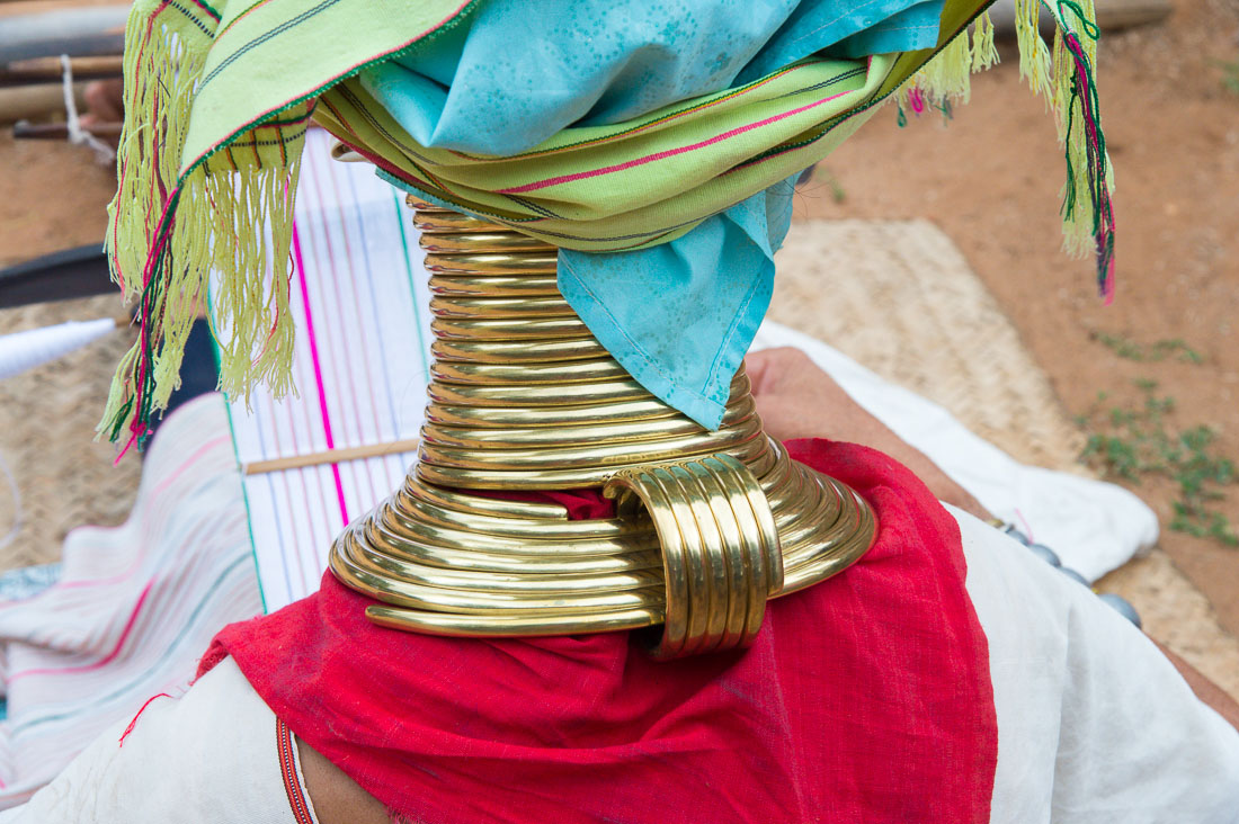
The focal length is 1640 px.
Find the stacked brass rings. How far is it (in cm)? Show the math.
Pixel: (572, 441)
Endpoints: (431, 404), (803, 587)
Apparent size = √((803 - 431)² + (587 - 404)²) = 415 px
Actual size ≈ 16.0 cm
Distance = focal length · actual size / apparent size = 1640 · 16.0 / 415 = 63.2 cm
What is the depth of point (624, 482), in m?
0.618
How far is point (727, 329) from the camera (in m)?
0.646
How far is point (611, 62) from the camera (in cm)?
55.9
